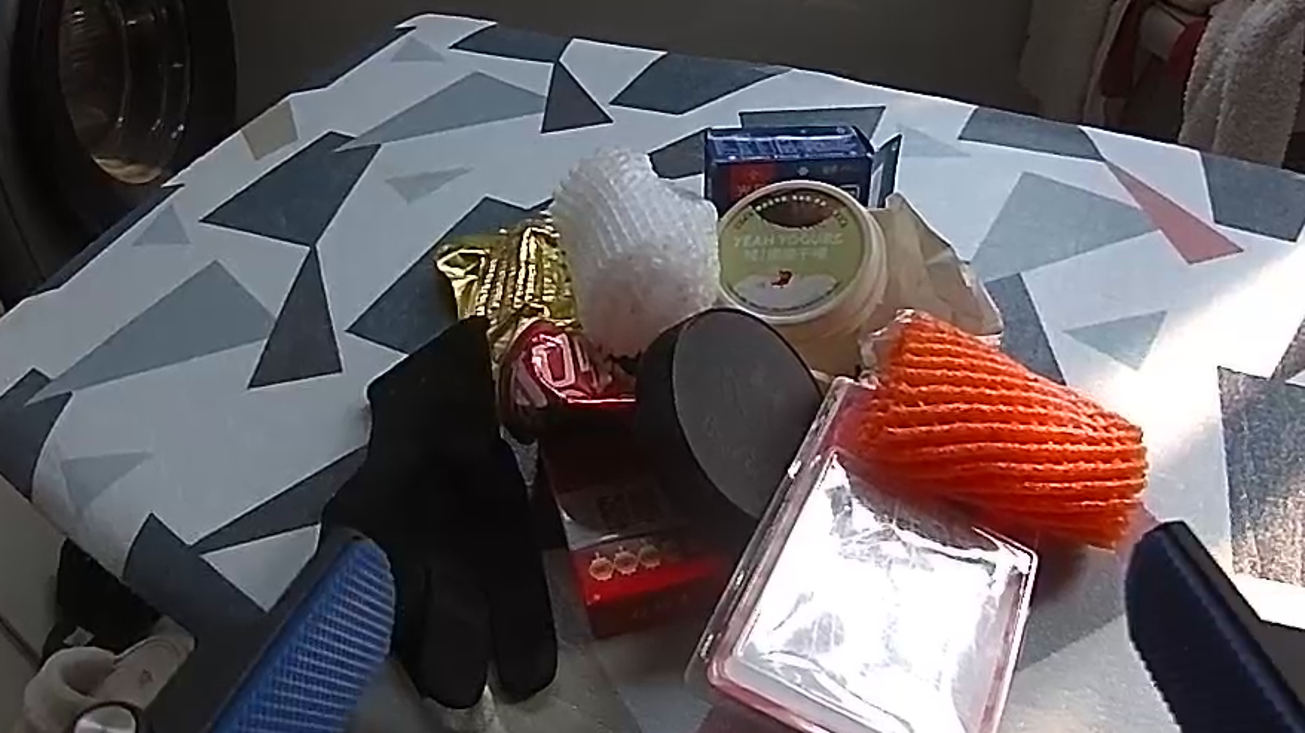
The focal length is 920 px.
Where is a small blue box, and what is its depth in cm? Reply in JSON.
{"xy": [785, 158], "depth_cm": 45.5}
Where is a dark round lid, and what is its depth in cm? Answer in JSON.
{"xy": [740, 408], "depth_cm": 34.5}
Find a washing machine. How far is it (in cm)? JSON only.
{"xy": [76, 45], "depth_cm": 87.0}
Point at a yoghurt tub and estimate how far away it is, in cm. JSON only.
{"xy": [797, 259], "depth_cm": 42.2}
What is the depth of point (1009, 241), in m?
0.538
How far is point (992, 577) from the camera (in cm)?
32.0
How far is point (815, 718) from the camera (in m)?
0.264
